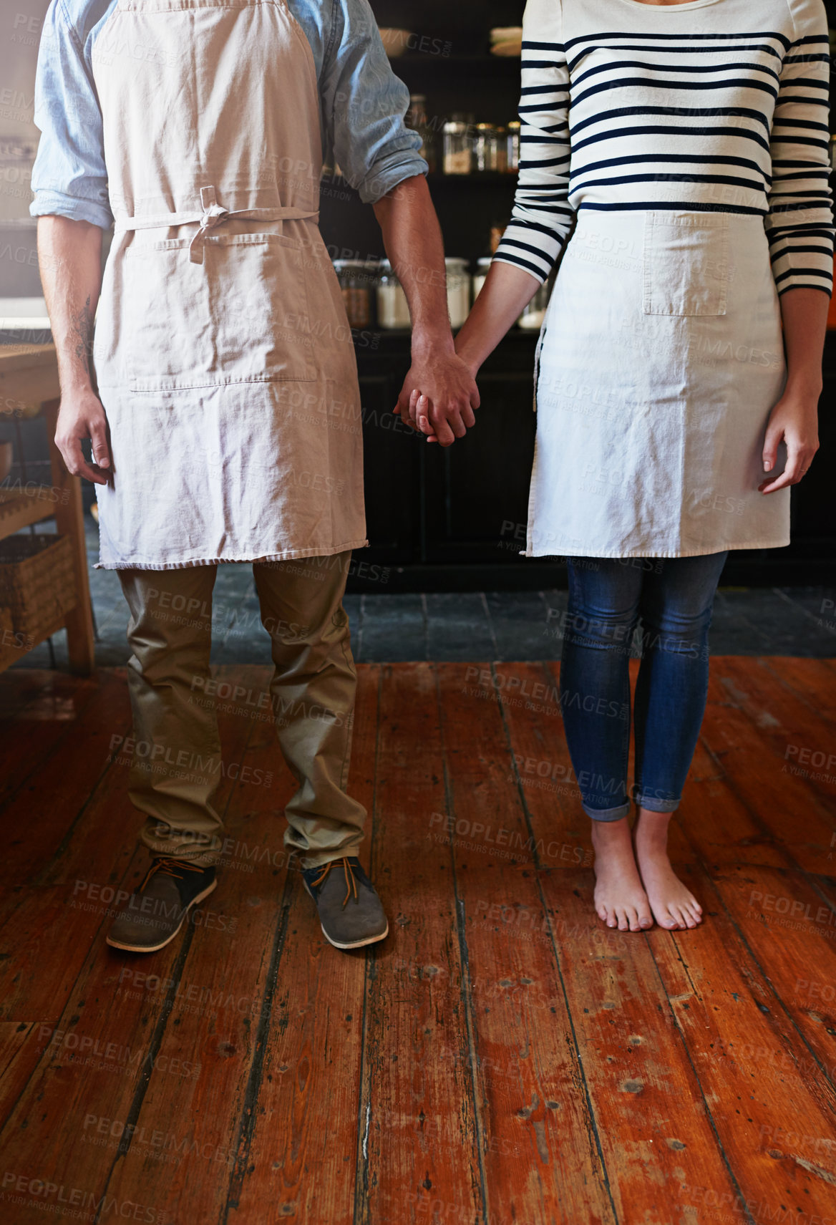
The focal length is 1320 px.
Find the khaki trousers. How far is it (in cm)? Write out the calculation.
Position in the image: (289, 699)
Endpoints: (215, 568), (215, 861)
Size in the image = 861 - 568 = 293 px
True size ≈ 49.6 cm
Distance = focal length * true size / size in the image = 1320 * 49.6 / 293 = 223.5 cm
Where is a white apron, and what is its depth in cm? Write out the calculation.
Position in the image: (658, 391)
Endpoints: (640, 555), (677, 212)
Size in the image = sqrt((677 - 640)^2 + (555 - 212)^2) = 345 px
True size ≈ 54.1 cm
Distance = focal length * true size / size in the image = 1320 * 54.1 / 345 = 207.0 cm
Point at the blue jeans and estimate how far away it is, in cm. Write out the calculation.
Position in the image: (656, 682)
Endpoints: (617, 820), (649, 558)
Size in the image = sqrt((649 - 617)^2 + (820 - 558)^2) = 264 px
True size ≈ 44.4 cm
Distance = focal length * true size / size in the image = 1320 * 44.4 / 264 = 222.0 cm
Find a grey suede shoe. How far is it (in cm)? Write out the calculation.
Position in the image: (160, 906)
Endpoints: (119, 947), (198, 866)
Size in the image = sqrt((198 - 119)^2 + (947 - 866)^2) = 113 px
True size ≈ 19.2 cm
Distance = focal length * true size / size in the image = 1320 * 19.2 / 113 = 224.3 cm
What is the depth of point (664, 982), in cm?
210.8
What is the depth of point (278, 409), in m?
2.051
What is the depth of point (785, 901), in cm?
231.5
